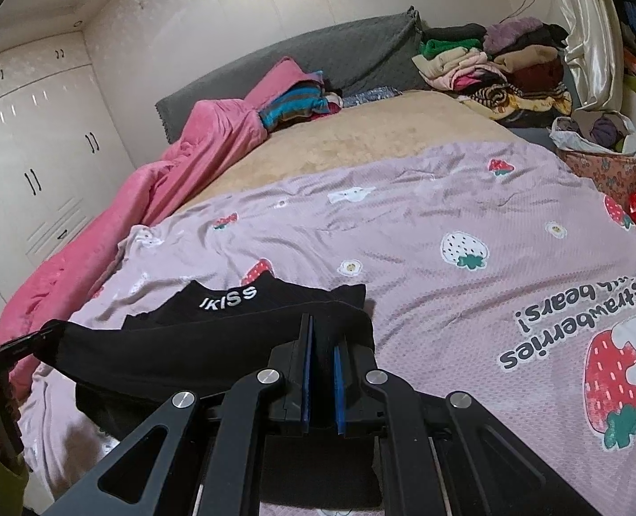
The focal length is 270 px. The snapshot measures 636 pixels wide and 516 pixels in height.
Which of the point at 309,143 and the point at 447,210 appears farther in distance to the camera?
the point at 309,143

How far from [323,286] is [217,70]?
2216 millimetres

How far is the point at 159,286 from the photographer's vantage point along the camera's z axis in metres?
0.445

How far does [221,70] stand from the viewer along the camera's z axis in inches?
66.14

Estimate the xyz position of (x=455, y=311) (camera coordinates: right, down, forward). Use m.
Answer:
(0.137, 0.053, 0.243)

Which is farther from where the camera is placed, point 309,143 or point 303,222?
point 309,143

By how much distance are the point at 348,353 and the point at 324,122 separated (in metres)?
1.394

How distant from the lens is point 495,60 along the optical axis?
945 mm

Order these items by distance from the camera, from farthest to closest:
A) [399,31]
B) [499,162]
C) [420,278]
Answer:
[399,31], [499,162], [420,278]

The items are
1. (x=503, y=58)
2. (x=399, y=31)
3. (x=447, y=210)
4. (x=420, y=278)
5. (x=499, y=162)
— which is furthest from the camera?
(x=399, y=31)

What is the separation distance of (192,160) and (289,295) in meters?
0.941

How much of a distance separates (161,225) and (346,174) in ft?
1.911

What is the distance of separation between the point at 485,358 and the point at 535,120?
153.3 centimetres

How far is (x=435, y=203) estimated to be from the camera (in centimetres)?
39.7

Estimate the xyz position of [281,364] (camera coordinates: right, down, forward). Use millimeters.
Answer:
(-12, 35, 86)

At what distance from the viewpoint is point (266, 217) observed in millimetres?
543

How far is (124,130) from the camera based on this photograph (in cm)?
209.1

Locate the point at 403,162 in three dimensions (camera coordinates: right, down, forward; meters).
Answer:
(0.179, -0.200, 0.529)

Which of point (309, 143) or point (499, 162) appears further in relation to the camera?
point (309, 143)

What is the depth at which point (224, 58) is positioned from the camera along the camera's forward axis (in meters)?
1.682

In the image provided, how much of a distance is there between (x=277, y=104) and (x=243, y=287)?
1.405m

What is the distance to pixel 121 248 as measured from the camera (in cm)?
68.1

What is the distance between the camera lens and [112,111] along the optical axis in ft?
6.381
